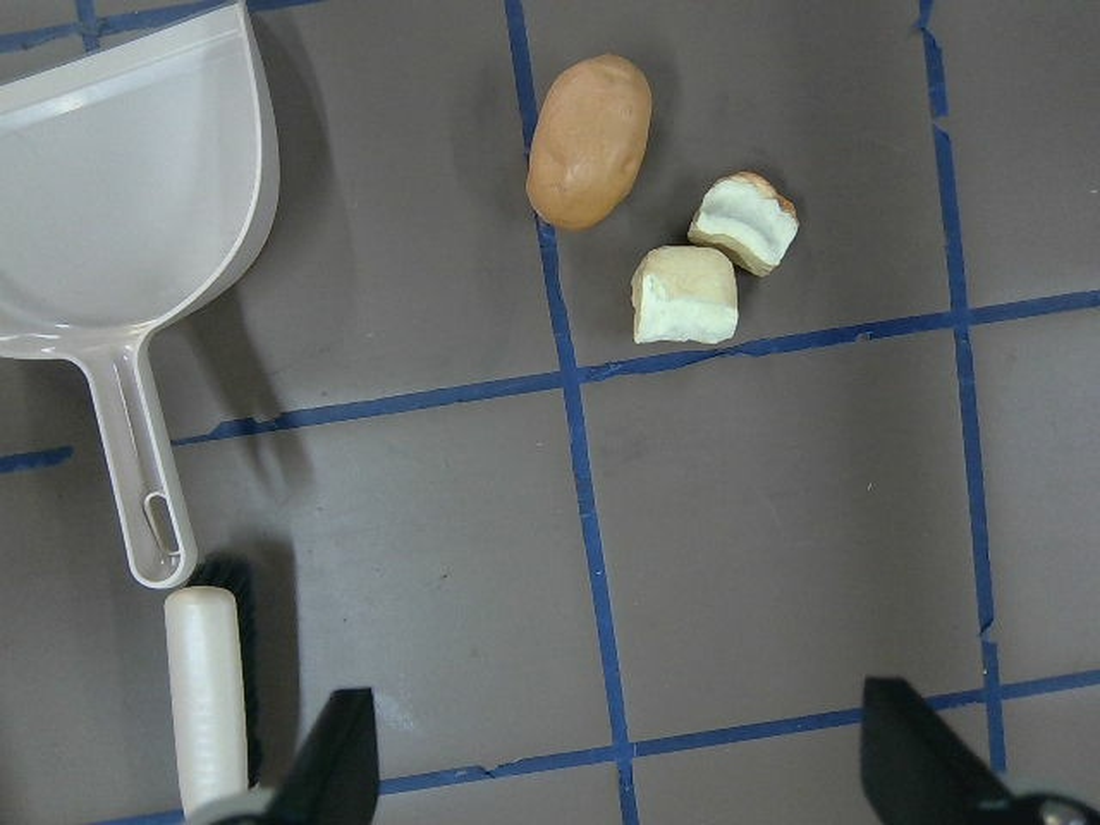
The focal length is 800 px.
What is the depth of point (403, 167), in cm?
46.3
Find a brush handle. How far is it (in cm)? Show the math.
Pixel: (200, 614)
Edge pixels: (173, 701), (243, 696)
Span in pixels = sqrt((243 - 173)^2 + (701 - 696)^2) = 70 px
Actual span: about 3.7 cm
Distance = focal length * actual span / span in pixels = 800 * 3.7 / 70 = 42.3 cm
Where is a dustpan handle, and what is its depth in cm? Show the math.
Pixel: (158, 537)
Edge pixels: (112, 346), (173, 586)
Span in pixels = sqrt((173 - 112)^2 + (586 - 346)^2) = 248 px
Actual span: about 12.7 cm
Distance = focal length * actual span / span in pixels = 800 * 12.7 / 248 = 41.0 cm
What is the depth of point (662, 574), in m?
0.490
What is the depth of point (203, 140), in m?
0.459
